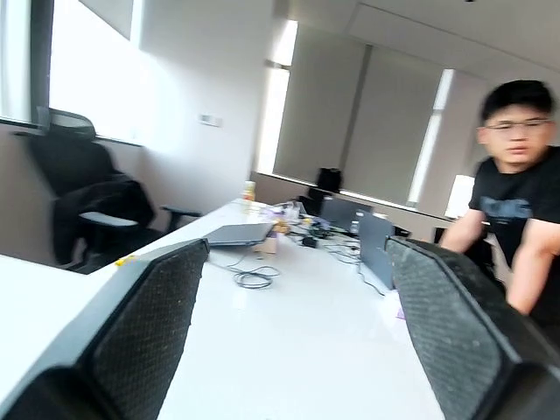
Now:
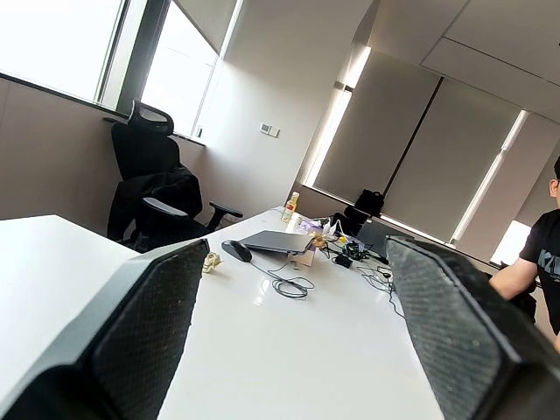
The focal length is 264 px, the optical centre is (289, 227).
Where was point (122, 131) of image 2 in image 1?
[39, 144]
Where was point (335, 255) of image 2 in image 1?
[301, 238]
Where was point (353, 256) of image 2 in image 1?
[319, 236]
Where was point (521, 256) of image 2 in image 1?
[470, 207]
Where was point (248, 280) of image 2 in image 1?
[206, 281]
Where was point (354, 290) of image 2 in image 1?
[321, 268]
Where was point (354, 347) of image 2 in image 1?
[326, 324]
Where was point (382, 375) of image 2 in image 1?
[356, 345]
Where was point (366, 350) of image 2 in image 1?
[337, 324]
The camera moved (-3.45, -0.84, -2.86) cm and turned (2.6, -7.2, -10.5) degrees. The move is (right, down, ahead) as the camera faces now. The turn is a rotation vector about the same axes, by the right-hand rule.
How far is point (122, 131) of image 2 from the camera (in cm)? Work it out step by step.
Same point in image 1: (39, 144)
Lens distortion: small
Corrected for the turn = (39, 144) rotated by (-2.6, 7.2, 10.5) degrees = (114, 128)
Shift in x = 114 - 122 = -8 px, too small to triangulate
Estimated depth: about 137.0 cm
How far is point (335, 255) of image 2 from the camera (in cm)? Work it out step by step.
Same point in image 1: (301, 238)
Lens distortion: small
Corrected for the turn = (301, 238) rotated by (-2.6, 7.2, 10.5) degrees = (331, 255)
Shift in x = 331 - 335 = -4 px, too small to triangulate
Estimated depth: about 129.0 cm
